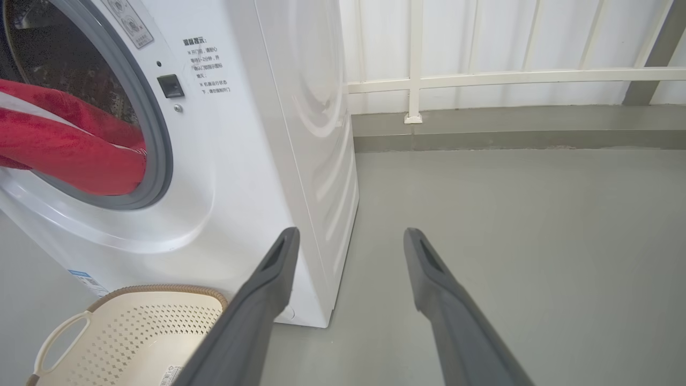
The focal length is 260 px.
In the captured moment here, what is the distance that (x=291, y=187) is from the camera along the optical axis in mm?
315

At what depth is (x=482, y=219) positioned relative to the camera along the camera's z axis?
0.672 metres

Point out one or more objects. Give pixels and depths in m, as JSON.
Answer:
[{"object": "pale panelled wall", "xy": [375, 43], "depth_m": 0.919}, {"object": "grey kerb", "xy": [509, 134], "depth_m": 0.899}, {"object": "white railing", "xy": [482, 79], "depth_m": 0.924}]

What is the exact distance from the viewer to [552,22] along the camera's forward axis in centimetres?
81.1

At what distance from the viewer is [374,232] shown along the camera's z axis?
27.02 inches

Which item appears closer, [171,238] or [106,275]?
[171,238]

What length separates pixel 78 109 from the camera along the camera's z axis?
337mm

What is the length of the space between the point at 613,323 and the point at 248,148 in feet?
2.105

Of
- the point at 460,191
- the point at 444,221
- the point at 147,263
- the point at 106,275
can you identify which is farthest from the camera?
the point at 460,191

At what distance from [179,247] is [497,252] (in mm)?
631

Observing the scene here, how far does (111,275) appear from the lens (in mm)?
515

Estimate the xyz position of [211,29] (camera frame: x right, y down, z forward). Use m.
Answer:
(-0.104, -0.129, 0.206)

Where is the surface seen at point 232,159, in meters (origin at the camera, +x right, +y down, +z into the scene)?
(-0.116, -0.033, 0.279)

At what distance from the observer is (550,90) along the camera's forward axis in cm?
99.1

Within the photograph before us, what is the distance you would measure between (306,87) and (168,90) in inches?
6.36

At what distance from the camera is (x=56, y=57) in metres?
0.425

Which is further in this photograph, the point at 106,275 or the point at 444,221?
the point at 444,221

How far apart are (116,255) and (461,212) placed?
0.771m
